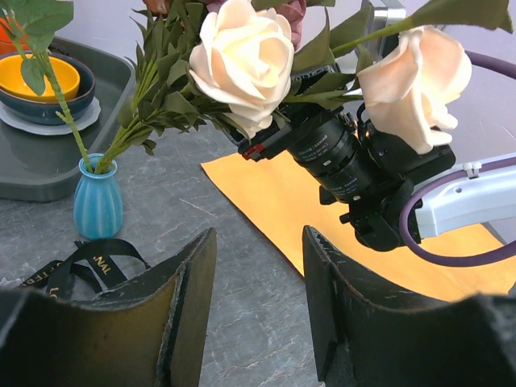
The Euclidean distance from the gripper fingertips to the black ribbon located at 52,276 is 333 mm.
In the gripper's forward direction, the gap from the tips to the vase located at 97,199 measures 148 mm.
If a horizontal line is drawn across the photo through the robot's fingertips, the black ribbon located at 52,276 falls below it.
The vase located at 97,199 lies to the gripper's left.
